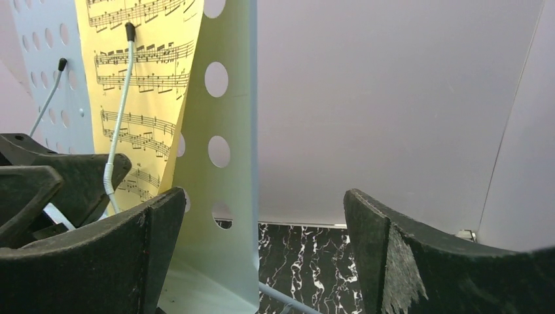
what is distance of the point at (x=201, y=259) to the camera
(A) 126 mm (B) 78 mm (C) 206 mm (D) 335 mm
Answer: (C) 206 mm
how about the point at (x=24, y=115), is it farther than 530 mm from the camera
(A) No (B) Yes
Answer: (B) Yes
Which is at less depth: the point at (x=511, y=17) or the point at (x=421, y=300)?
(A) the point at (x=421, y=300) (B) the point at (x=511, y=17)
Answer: (A) the point at (x=421, y=300)
